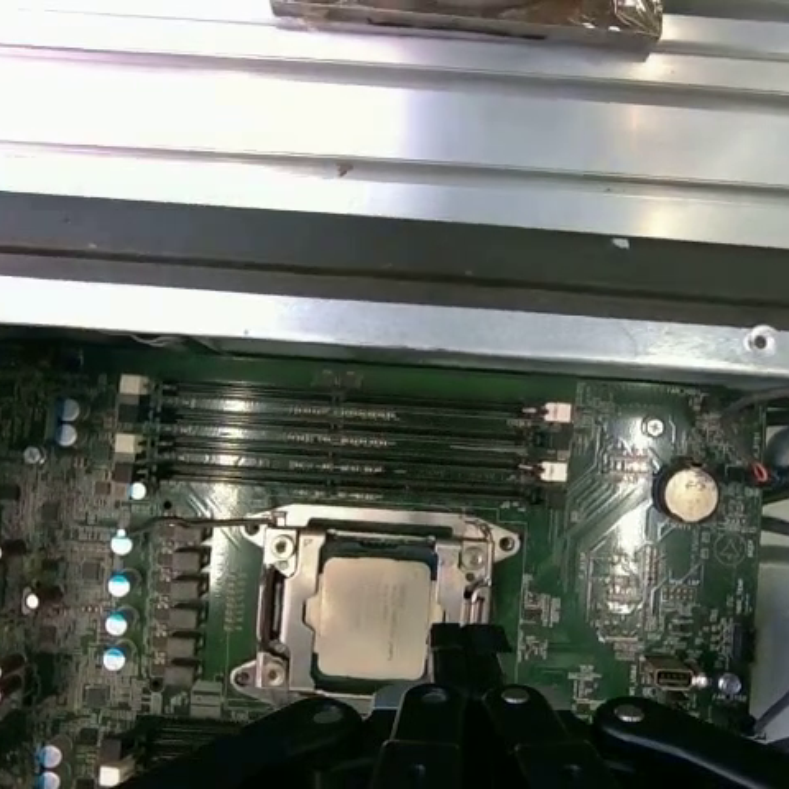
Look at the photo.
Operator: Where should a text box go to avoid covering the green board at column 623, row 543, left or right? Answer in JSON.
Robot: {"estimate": "left"}
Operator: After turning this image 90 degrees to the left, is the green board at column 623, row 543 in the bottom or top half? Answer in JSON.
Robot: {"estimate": "top"}
